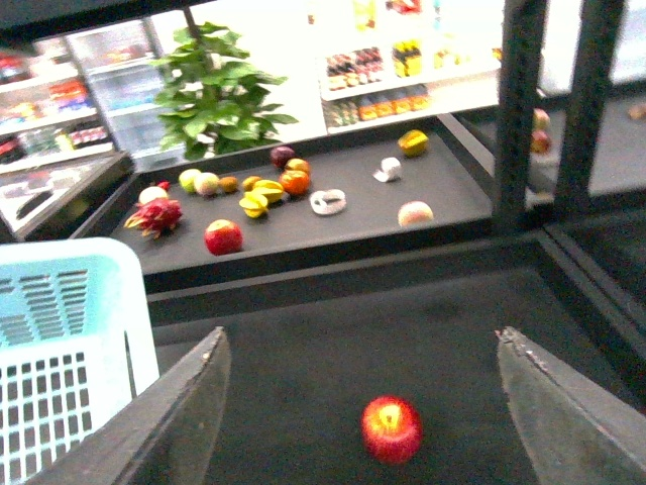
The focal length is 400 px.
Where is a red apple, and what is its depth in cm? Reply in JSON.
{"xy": [392, 426], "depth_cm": 50.6}
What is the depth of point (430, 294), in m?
0.77
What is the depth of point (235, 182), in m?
1.31
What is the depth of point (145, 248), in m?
1.11
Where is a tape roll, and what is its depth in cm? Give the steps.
Position in the image: (327, 203)
Edges: (309, 205), (346, 200)
Size in the image = √((346 - 309)² + (205 - 200)²) = 37 px
Actual size ≈ 10.3 cm
Depth = focal length × actual size / size in the image = 400 × 10.3 / 37 = 111.4 cm
